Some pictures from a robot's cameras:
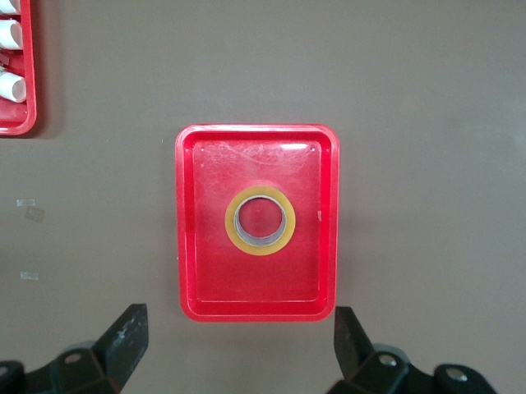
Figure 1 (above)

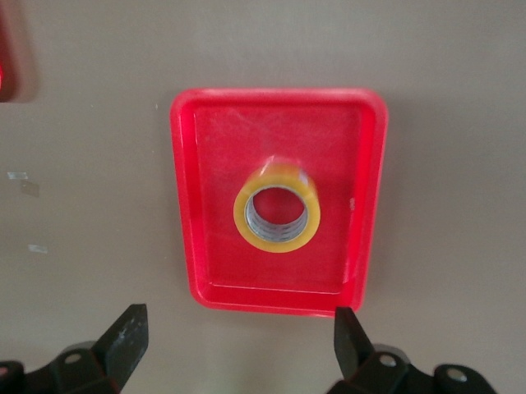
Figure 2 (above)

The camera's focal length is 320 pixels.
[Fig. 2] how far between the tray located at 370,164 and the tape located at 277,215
0.148 m.
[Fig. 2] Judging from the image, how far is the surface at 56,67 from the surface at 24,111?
0.088 m.
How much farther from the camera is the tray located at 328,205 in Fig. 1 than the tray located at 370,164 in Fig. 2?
0.133 m.
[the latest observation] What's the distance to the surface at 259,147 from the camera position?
0.431 m.
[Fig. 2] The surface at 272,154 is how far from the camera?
0.433 m.
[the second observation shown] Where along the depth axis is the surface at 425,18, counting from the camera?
0.354 m.
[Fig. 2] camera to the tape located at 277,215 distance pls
0.466 m.
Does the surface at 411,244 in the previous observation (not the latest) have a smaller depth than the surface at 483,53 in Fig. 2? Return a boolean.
False
